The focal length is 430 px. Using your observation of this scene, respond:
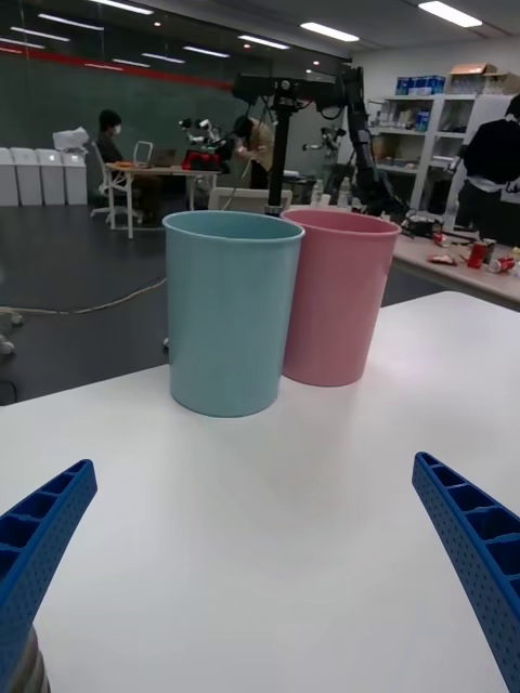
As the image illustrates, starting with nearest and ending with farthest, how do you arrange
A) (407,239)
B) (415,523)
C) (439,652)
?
(439,652) < (415,523) < (407,239)

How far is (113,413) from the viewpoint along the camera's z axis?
1.691 feet

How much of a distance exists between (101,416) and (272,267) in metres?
0.27

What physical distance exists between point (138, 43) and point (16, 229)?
11.100 feet

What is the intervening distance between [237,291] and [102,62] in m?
7.14

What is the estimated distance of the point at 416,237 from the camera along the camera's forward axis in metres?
2.21

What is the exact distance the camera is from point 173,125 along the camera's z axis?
669.8 cm

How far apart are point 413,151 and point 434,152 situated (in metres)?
0.35

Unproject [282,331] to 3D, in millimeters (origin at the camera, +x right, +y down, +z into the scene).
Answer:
(29, -20, 515)

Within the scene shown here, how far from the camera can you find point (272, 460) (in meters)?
0.46

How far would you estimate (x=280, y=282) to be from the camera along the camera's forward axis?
0.47m

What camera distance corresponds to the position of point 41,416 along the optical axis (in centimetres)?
49.5

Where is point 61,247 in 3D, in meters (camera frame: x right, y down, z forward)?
(-2.069, -1.063, 4.445)

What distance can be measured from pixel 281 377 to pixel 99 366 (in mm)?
1907

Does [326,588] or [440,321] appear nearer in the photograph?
[326,588]

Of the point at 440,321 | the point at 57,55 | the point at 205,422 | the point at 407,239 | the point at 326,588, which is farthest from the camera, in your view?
the point at 57,55

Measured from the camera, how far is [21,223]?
5282 mm

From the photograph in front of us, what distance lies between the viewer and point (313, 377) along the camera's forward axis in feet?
2.00

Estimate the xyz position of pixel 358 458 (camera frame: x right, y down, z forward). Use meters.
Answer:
(0.112, 0.123, 0.473)

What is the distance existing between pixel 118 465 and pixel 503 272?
174.9 centimetres

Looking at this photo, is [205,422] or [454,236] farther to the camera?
[454,236]

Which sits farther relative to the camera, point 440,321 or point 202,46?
point 202,46

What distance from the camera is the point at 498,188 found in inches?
171.62
